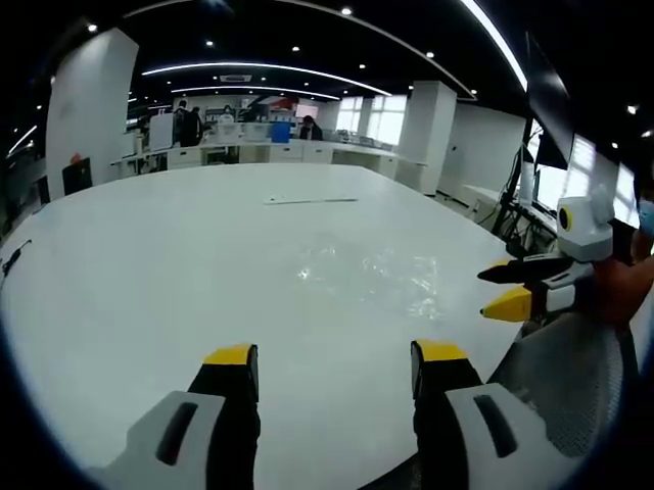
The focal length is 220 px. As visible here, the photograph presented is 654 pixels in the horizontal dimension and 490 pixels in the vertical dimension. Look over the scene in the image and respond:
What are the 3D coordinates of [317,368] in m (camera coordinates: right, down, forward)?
(-0.017, 0.126, 0.204)

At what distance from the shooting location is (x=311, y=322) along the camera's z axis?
25.9 centimetres

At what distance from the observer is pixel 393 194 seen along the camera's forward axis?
0.88 metres

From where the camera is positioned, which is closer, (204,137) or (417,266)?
(417,266)

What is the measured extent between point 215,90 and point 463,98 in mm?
6128

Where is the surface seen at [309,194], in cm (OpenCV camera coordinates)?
(-7.9, -17.5, 69.2)

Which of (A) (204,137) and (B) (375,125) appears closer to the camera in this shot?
(A) (204,137)

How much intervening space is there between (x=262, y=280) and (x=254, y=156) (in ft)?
8.82

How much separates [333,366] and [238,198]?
1.802 feet

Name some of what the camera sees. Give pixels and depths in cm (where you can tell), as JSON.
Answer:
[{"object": "blue box", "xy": [281, 133], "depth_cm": 214.9}, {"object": "grey mesh office chair", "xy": [572, 368]}]

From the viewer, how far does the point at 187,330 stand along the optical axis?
205mm

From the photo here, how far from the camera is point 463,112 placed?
376.6 centimetres

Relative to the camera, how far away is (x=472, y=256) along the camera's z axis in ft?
1.61

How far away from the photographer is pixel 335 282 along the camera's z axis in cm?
33.4

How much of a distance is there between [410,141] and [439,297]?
4492 millimetres

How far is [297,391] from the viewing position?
177 mm

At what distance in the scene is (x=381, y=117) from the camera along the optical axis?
5.09 m

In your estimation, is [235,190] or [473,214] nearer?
[235,190]
